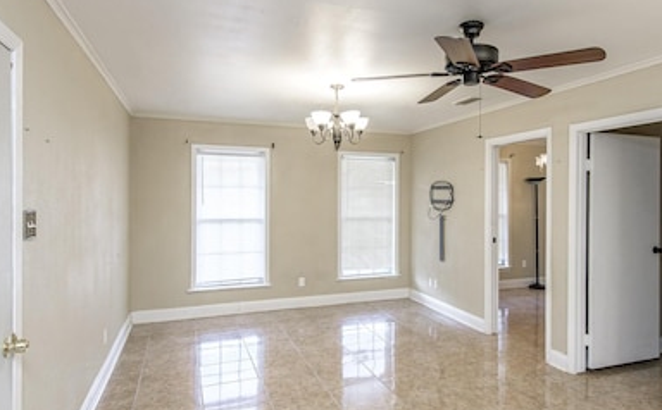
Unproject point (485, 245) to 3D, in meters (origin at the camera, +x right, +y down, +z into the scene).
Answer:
(1.82, 0.48, 5.05)

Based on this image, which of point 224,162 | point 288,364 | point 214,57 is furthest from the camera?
point 224,162

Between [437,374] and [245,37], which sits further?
[437,374]

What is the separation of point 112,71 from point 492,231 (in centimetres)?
400

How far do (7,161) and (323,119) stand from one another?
2.41 m

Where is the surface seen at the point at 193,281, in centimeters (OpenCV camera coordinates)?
(-171, 100, 586)

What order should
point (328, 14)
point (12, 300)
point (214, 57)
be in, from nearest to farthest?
point (12, 300)
point (328, 14)
point (214, 57)

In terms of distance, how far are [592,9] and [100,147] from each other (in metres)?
3.58

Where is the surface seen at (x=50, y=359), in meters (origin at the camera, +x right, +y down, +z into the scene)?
(-1.41, 0.79, 2.38)

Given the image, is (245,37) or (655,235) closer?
(245,37)

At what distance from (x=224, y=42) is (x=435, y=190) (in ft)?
12.3

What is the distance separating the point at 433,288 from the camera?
613 cm

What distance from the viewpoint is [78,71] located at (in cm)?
312

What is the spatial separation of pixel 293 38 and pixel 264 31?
193 millimetres

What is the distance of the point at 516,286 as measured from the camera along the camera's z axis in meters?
7.64

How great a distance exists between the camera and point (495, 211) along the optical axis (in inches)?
194

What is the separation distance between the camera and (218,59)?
138 inches

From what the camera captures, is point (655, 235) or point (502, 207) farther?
point (502, 207)

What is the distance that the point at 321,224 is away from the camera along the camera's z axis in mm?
6374

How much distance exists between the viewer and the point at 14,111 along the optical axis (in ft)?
6.48

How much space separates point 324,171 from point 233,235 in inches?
59.8

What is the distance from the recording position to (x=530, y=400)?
321cm

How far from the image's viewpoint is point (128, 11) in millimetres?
2714
